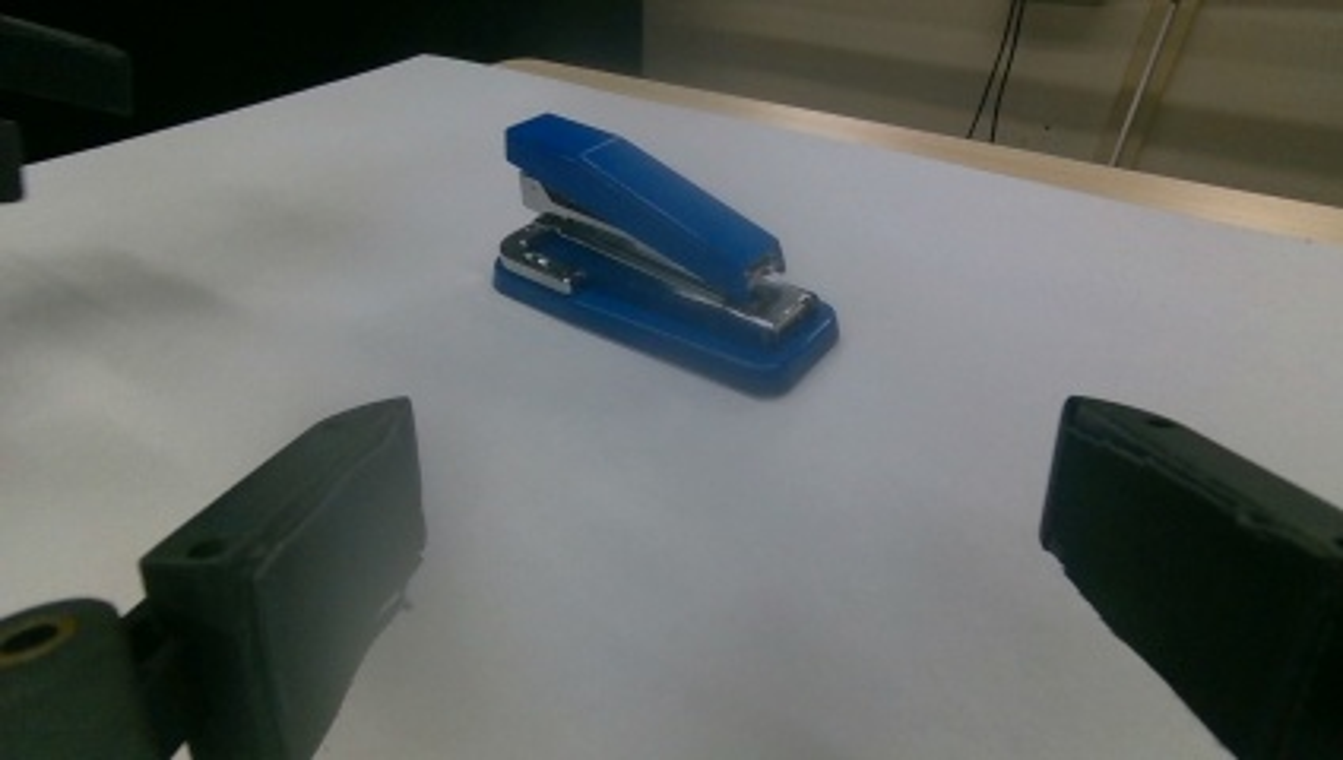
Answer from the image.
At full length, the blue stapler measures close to 13.1cm.
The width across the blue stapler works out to 5.8cm.
